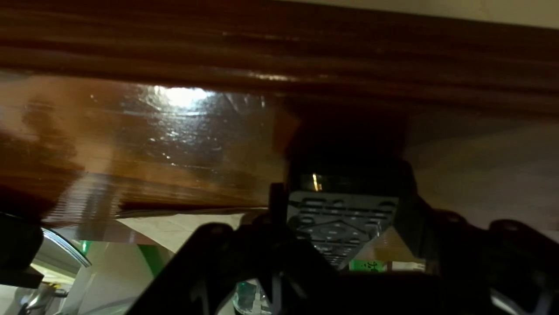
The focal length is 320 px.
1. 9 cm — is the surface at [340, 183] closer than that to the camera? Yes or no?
No.
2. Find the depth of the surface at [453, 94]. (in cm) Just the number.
12.1
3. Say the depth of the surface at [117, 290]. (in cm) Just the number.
45.5
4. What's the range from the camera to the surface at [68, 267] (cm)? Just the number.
149.9
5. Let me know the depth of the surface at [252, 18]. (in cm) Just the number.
11.6
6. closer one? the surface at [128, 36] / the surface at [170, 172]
surface at [128, 36]
